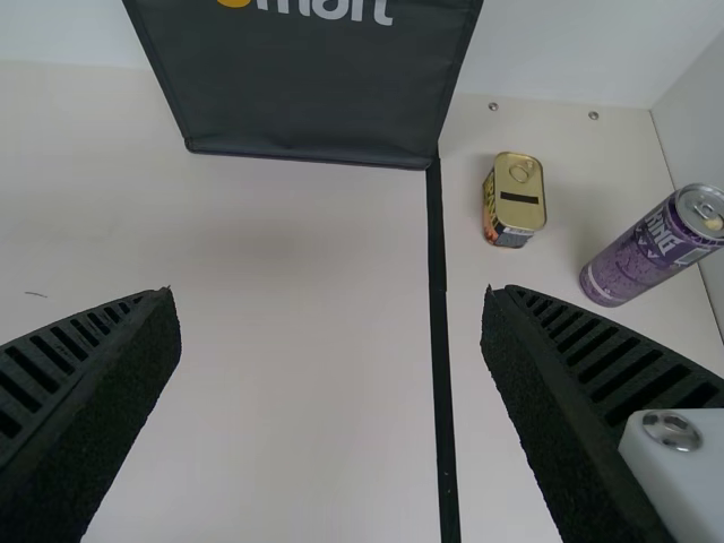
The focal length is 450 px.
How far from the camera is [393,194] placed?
52.5 cm

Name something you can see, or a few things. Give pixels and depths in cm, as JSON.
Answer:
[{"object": "black strip", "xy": [440, 273], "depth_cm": 48.5}, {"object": "purple can", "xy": [639, 260], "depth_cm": 40.4}, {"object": "squat meat tin", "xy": [515, 204], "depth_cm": 47.6}]

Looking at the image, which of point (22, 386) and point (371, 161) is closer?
point (22, 386)

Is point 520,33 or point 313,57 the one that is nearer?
point 313,57

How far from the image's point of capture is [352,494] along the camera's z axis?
0.39 metres

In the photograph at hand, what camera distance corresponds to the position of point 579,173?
0.56 meters

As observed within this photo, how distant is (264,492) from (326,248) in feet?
0.80

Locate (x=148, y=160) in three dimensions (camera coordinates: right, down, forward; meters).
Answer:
(-0.252, -0.131, 0.520)

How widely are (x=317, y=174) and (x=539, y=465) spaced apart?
0.48 metres

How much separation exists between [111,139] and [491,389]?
51.7 centimetres

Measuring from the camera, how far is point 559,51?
0.55 metres

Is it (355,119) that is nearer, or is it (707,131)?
(355,119)

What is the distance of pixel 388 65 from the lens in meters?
0.41

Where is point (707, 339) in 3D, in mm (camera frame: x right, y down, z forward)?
(372, 74, 475)

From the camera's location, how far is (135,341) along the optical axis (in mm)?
92

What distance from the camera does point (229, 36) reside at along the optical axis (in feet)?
1.28

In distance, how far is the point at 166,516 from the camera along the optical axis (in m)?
0.37

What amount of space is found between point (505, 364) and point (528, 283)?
41.5 cm
